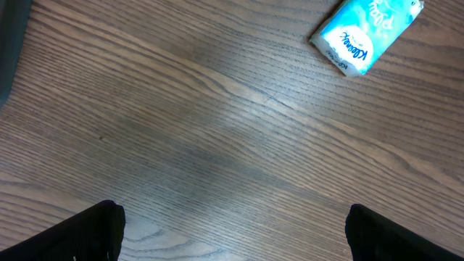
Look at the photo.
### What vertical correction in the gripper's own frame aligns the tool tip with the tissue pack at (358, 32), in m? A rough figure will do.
Move 0.06 m up.

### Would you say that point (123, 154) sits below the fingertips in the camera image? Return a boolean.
False.

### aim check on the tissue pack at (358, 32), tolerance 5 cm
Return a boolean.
False

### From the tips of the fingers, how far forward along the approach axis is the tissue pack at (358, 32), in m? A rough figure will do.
About 0.13 m, forward only.

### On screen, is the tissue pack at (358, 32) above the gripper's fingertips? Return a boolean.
True.

